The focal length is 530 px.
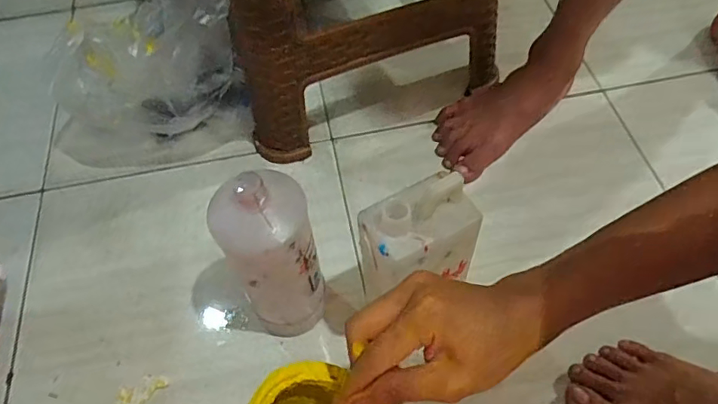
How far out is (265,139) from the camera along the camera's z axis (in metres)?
0.714

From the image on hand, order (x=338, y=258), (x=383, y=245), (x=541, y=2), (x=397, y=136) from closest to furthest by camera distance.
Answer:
(x=383, y=245)
(x=338, y=258)
(x=397, y=136)
(x=541, y=2)

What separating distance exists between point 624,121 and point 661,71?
0.115 metres

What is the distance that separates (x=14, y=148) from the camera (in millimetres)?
754

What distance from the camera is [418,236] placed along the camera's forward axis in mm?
428

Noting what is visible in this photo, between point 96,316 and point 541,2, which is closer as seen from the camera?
point 96,316

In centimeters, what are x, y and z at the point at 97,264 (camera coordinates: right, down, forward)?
(-32.2, 7.7, 65.0)

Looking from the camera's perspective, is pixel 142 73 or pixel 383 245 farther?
pixel 142 73

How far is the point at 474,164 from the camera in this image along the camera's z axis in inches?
27.07

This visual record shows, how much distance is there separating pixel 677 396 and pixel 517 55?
1.737ft

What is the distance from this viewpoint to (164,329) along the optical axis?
594 millimetres

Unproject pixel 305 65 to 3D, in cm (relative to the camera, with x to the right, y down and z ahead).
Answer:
(-6.2, -16.0, 61.9)

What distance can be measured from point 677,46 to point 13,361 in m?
0.966

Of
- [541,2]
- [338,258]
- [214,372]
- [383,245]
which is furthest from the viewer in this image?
[541,2]

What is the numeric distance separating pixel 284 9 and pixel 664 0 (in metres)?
0.624

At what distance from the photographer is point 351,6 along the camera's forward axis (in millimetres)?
914

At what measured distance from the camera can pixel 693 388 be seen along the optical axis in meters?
0.495

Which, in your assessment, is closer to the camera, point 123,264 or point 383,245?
point 383,245

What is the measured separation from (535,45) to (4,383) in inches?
29.21

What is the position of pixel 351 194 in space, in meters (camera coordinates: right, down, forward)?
(-0.009, -0.009, 0.679)

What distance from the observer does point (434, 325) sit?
31.1 centimetres

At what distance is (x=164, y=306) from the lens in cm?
61.4

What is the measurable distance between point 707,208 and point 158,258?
1.873 ft
